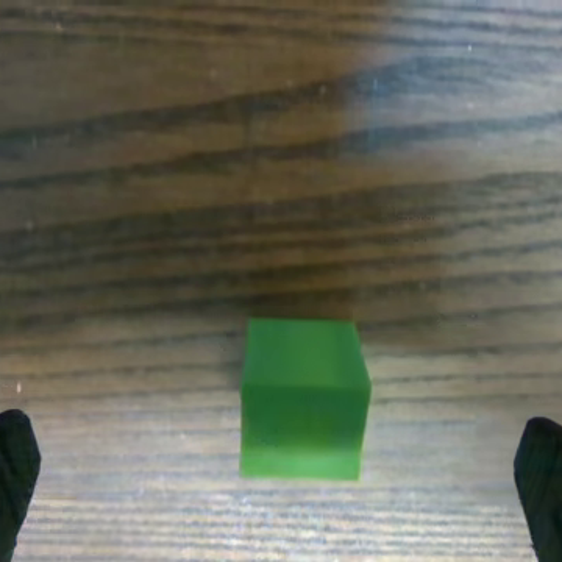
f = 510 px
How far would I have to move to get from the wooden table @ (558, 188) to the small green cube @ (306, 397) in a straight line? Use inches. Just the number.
2.8
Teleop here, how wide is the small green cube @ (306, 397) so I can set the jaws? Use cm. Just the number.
2.5
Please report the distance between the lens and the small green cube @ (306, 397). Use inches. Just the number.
4.0
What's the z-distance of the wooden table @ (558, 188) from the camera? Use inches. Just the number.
4.3
